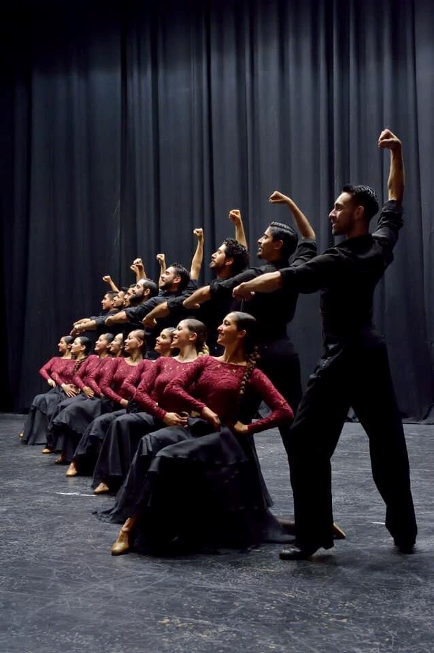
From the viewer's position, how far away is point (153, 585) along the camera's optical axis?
303cm

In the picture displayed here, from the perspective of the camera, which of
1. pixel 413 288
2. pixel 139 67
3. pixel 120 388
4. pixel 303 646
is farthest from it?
pixel 139 67

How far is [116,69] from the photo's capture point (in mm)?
9836

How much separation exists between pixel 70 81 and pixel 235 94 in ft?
7.35

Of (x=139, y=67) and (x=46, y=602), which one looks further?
(x=139, y=67)

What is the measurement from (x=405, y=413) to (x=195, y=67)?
179 inches

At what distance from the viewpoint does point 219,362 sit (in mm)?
3830

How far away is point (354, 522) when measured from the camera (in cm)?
398

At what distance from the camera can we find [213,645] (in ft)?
8.00

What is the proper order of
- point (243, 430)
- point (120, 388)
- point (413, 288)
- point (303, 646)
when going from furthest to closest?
point (413, 288) > point (120, 388) > point (243, 430) > point (303, 646)

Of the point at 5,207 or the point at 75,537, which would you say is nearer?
the point at 75,537

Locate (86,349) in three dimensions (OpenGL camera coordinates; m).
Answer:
(-1.14, -0.20, -7.14)

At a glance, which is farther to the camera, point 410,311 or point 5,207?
point 5,207

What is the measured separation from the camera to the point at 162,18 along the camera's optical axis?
9.57 m

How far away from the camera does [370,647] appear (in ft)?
7.93

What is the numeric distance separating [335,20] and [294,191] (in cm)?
181

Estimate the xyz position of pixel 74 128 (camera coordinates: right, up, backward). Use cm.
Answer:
(-174, 242, -1003)

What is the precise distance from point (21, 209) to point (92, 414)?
4.90 metres

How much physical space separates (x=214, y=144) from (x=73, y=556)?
6.52 meters

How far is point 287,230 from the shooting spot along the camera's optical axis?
3918mm

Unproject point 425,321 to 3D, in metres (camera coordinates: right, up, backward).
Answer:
(2.08, 0.05, -8.18)

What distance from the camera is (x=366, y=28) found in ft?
27.8

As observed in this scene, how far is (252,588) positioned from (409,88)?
657cm
